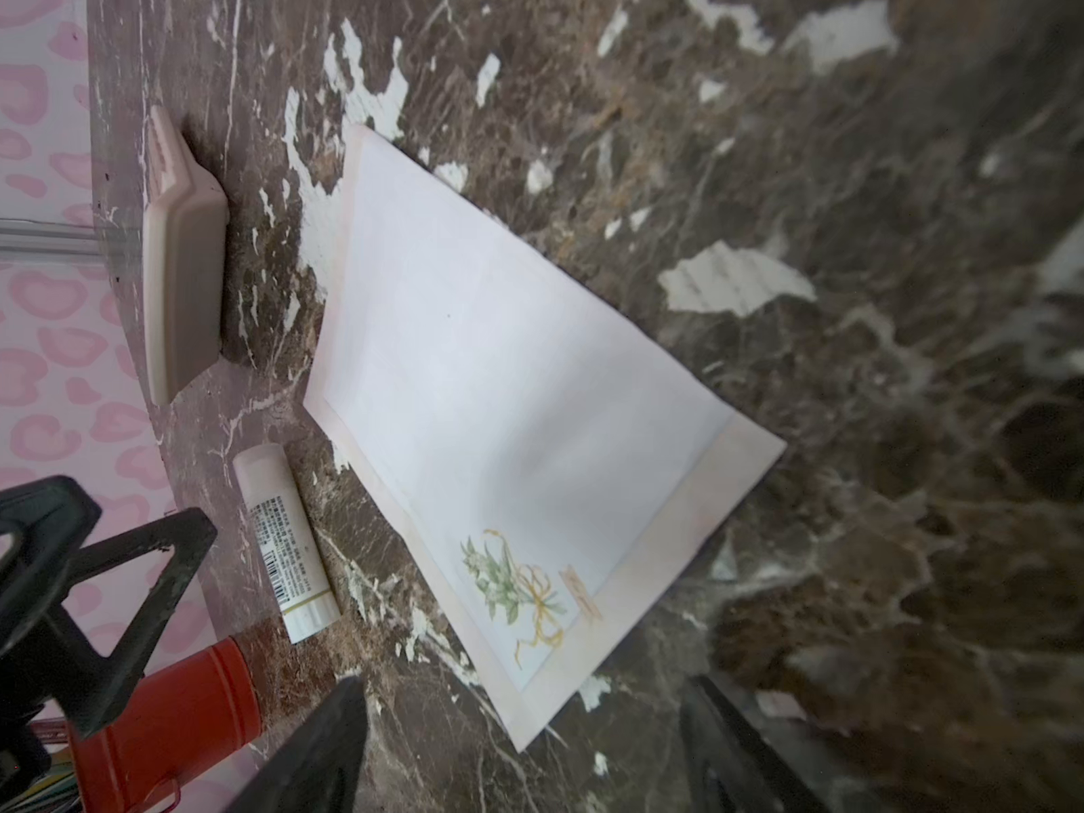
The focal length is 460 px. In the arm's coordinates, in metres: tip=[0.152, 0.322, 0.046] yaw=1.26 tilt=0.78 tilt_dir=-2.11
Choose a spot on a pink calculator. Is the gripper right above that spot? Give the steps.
Pink calculator: at (183, 261)
Where the gripper would land: (602, 589)
Gap right in the image ≈ -0.242 m
Gap up in the image ≈ 0.073 m
Image right, in the arm's axes = (cos(yaw), sin(yaw)) = (cos(1.26), sin(1.26)) = (0.306, 0.952)
Image up, in the arm's axes = (-sin(yaw), cos(yaw)) = (-0.952, 0.306)
Move = gap right · image right + gap up · image up = -0.242 · (0.306, 0.952) + 0.073 · (-0.952, 0.306) = (-0.144, -0.208) m
Goal = tip + move = (0.152, 0.322) + (-0.144, -0.208) = (0.008, 0.114) m
Length of the move = √((-0.144)² + (-0.208)²) = 0.253 m
Lined up (within 0.02 m)? 0.253 ≥ 0.02, so no
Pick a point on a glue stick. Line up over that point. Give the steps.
Glue stick: at (288, 543)
Where the gripper would land: (602, 589)
Gap right in the image ≈ -0.174 m
Gap up in the image ≈ -0.056 m, after correcting for the viewing angle (in raw pixels, the point is above the landing spot)
Image right, in the arm's axes = (cos(yaw), sin(yaw)) = (cos(1.26), sin(1.26)) = (0.306, 0.952)
Image up, in the arm's axes = (-sin(yaw), cos(yaw)) = (-0.952, 0.306)
Move = gap right · image right + gap up · image up = -0.174 · (0.306, 0.952) + (-0.056) · (-0.952, 0.306) = (0.000, -0.183) m
Goal = tip + move = (0.152, 0.322) + (0.000, -0.183) = (0.152, 0.139) m
Length of the move = √(0.000² + (-0.183)²) = 0.183 m
Lined up before the move (within 0.02 m)? 0.183 ≥ 0.02, so no
